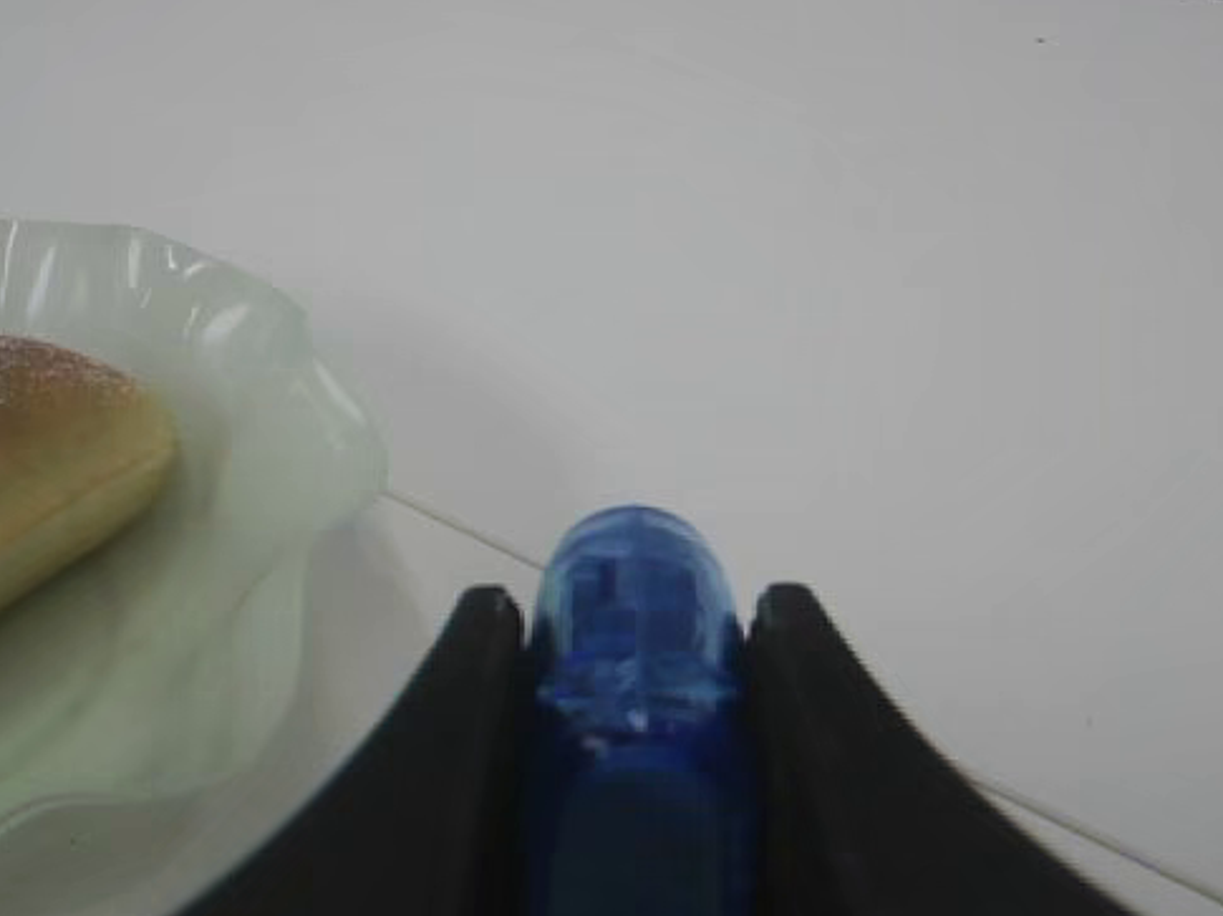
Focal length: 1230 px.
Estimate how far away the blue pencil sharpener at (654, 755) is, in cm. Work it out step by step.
Physical span ≈ 1.7 cm
Endpoints: (531, 753), (748, 757)
Span in pixels = √((748 − 531)² + (757 − 753)²) = 217 px
Distance = focal length × physical span ÷ span in pixels = 1230 × 1.7 ÷ 217 = 9.6 cm
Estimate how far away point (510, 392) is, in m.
0.395
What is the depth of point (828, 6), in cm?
66.4
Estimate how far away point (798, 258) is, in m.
0.468
